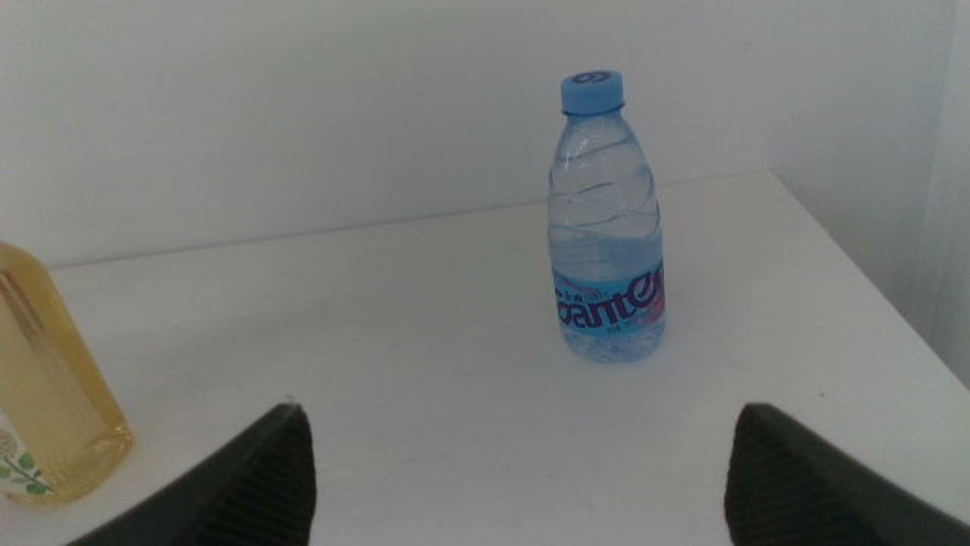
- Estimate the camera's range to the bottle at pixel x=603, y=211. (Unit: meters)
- Roughly 0.367 m.
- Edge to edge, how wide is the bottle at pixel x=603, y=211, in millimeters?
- I'd estimate 61 mm.
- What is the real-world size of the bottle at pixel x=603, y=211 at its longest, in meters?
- Around 0.165 m, longest side.
